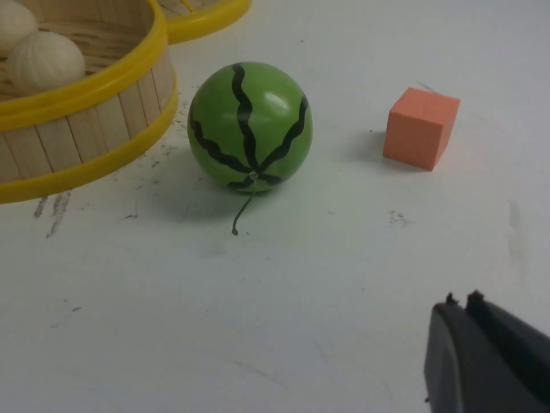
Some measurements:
the spot at (x=354, y=88) depth = 0.414 metres.
true distance the spot at (x=43, y=372) to the spot at (x=126, y=245) = 0.083 metres.
closer to camera (the spot at (x=240, y=257) vs the spot at (x=43, y=372)) = The spot at (x=43, y=372).
front-most of the spot at (x=126, y=245), the spot at (x=102, y=370) = The spot at (x=102, y=370).
